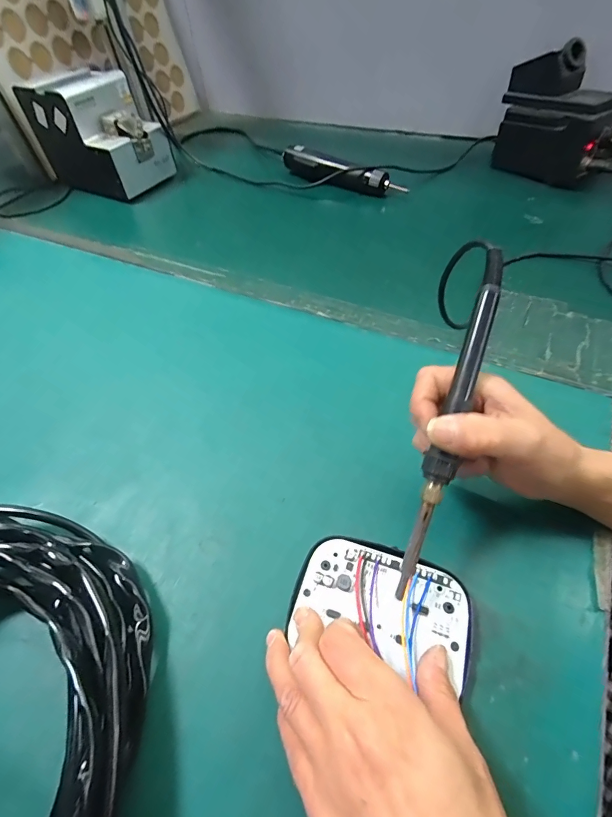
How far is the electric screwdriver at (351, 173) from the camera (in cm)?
63.4
